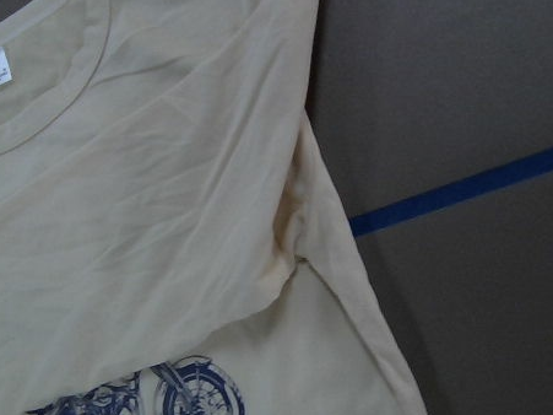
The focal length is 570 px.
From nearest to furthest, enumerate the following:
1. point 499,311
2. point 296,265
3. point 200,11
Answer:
point 499,311 < point 296,265 < point 200,11

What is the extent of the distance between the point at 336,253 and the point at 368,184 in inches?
1.54

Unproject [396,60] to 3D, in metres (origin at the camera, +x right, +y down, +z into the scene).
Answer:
(0.060, -0.074, 0.289)

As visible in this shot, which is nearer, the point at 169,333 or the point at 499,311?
the point at 499,311

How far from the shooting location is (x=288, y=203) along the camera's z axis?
29.0 centimetres

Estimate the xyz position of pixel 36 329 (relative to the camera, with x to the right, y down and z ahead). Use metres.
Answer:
(-0.145, 0.074, 0.337)

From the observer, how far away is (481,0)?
0.918 ft

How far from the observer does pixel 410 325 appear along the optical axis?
0.899ft

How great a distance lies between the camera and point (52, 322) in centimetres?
33.3

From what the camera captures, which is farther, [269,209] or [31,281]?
[31,281]

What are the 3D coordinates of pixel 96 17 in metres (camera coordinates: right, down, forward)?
(-0.111, -0.117, 0.349)

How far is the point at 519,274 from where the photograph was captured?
0.26 m

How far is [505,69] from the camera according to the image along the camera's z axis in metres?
0.27

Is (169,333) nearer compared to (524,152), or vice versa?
(524,152)

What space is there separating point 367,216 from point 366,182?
17 mm

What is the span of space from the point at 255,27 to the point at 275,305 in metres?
0.15

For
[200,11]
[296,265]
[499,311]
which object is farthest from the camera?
[200,11]

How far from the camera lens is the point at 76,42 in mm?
353

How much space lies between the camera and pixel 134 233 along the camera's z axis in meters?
0.33

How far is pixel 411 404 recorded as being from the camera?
0.27m

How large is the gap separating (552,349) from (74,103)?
11.54 inches

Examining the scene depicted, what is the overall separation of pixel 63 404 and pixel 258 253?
6.23 inches

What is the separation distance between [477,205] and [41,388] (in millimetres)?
264
